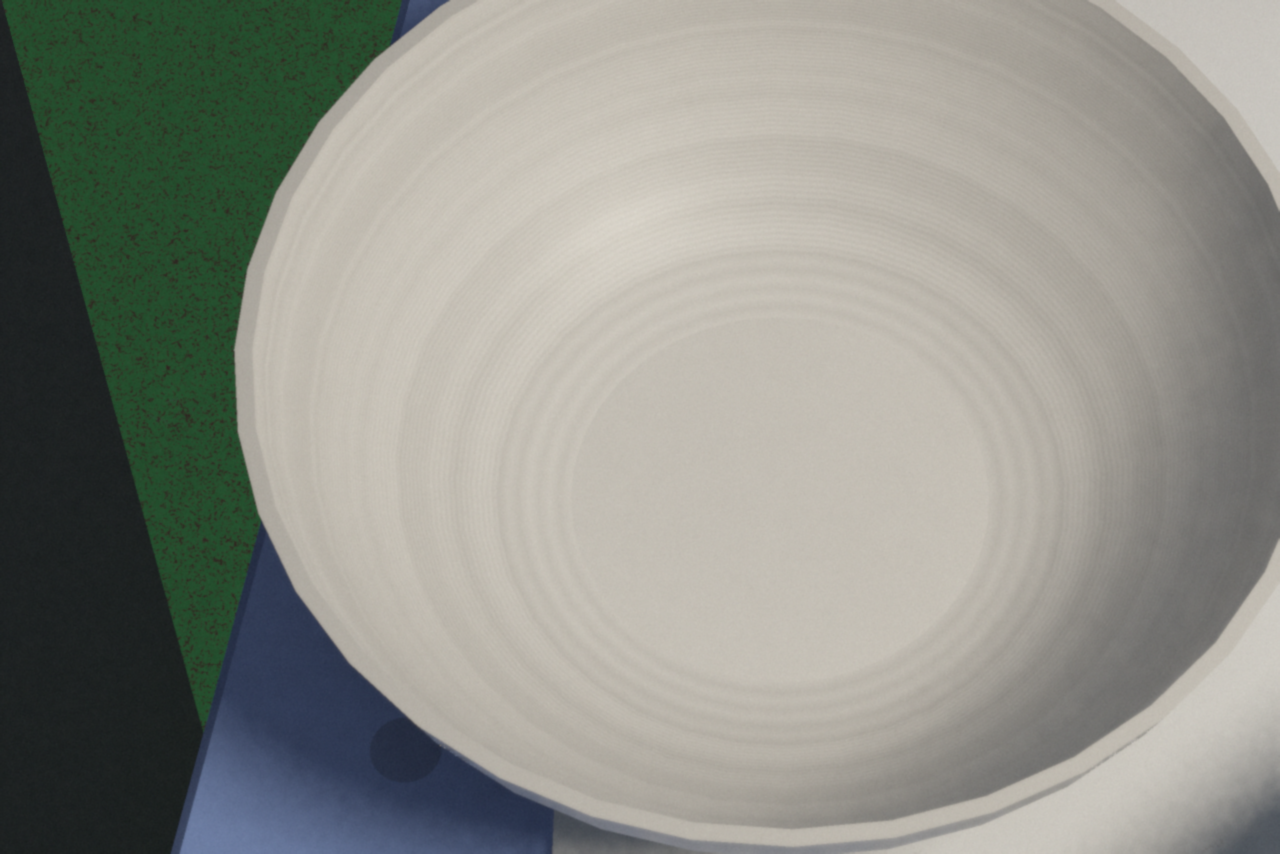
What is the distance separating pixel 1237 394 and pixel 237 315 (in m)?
1.147

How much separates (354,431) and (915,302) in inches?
4.36

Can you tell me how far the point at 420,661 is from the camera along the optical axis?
0.670 m

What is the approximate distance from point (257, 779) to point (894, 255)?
0.507 feet

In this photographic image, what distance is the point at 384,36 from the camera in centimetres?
187.4

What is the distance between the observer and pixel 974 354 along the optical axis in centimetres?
72.6

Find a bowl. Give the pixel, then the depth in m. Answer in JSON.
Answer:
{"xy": [774, 402], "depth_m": 0.724}

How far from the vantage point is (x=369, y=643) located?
0.657 m

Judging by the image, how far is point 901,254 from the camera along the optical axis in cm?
73.4

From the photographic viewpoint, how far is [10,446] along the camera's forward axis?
126.7 cm

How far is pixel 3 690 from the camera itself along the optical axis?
1.303m

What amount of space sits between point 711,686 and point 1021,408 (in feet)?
0.262

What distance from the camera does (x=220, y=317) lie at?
179.7 centimetres

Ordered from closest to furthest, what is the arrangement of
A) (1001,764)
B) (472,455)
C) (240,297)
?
1. (1001,764)
2. (472,455)
3. (240,297)

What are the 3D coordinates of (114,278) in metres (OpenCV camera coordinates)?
(-0.242, -0.069, 1.809)

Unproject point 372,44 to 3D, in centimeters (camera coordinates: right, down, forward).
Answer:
(-12.8, -18.3, 187.2)

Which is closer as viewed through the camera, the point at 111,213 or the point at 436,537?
the point at 436,537

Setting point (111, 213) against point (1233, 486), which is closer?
point (1233, 486)
